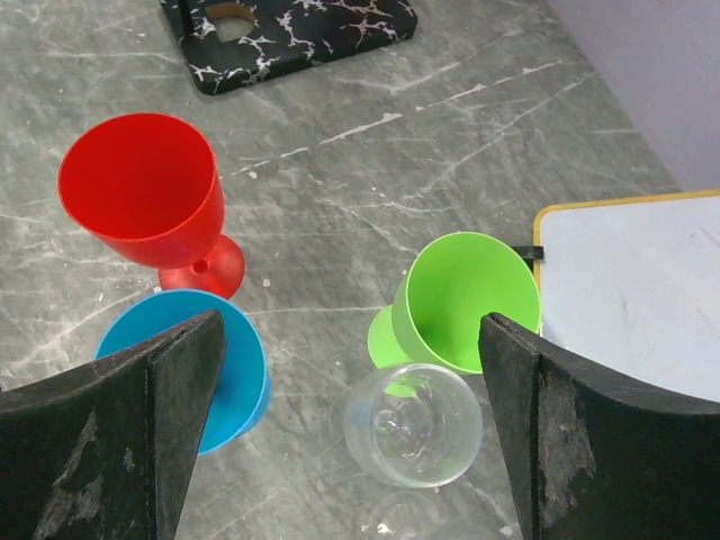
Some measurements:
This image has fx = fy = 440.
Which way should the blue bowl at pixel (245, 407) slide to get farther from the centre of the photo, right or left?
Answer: left
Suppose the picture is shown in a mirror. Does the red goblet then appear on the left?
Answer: no
